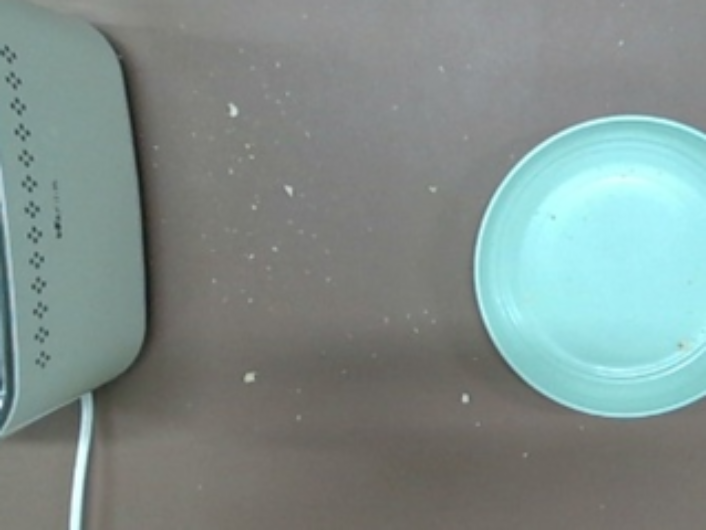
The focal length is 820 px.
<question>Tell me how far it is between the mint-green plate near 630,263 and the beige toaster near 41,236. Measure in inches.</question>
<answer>~13.9 in.</answer>
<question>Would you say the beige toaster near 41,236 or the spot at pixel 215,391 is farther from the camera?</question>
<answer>The spot at pixel 215,391.</answer>
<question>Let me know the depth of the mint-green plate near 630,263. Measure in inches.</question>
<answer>~20.8 in.</answer>
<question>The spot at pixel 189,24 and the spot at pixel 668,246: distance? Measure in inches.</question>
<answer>~13.9 in.</answer>
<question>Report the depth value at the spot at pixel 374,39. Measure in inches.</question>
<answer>~21.5 in.</answer>
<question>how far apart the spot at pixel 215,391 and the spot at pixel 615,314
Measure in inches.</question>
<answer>~11.1 in.</answer>
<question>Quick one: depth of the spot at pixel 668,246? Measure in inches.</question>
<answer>~20.5 in.</answer>
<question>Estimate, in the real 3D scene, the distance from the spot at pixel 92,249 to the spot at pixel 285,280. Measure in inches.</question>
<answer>~5.1 in.</answer>
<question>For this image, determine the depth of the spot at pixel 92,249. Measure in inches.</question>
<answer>~19.9 in.</answer>
